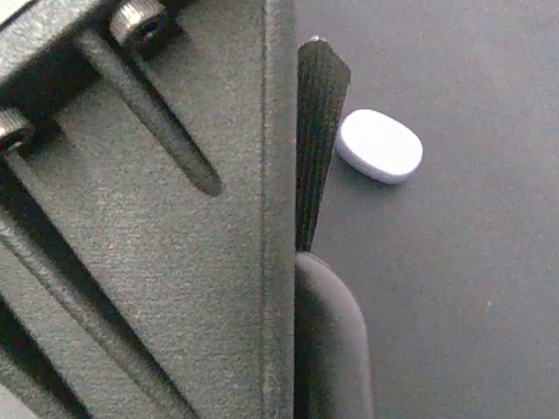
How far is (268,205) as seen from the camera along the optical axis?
78 millimetres

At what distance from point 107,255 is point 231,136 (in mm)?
24

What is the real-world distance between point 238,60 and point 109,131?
0.069 ft

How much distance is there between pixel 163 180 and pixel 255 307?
0.02m

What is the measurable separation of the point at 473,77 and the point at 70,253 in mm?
478

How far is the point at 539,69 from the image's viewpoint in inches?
20.67

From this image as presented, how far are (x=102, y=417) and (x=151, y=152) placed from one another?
0.128ft

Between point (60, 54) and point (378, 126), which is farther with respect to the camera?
point (378, 126)

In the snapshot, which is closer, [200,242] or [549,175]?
[200,242]

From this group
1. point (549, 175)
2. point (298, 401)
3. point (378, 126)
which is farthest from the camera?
point (549, 175)

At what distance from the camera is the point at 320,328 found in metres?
0.10

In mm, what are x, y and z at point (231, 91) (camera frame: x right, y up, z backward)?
(-7, 16, -78)

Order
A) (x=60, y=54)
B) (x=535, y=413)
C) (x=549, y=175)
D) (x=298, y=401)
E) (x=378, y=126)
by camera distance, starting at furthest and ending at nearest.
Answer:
(x=549, y=175), (x=378, y=126), (x=535, y=413), (x=298, y=401), (x=60, y=54)

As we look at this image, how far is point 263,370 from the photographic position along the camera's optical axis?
80 mm

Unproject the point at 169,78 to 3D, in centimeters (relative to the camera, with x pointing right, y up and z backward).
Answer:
(-1.5, 1.8, -7.9)

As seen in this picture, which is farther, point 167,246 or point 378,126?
point 378,126

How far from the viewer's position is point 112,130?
0.08 m

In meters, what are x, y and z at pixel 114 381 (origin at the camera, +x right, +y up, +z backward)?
(-0.024, -0.025, -0.083)

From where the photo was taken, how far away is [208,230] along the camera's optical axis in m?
0.08

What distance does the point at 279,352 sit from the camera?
3.14 inches

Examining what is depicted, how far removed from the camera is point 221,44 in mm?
77

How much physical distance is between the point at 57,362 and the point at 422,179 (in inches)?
14.64

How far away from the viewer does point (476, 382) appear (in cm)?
35.4
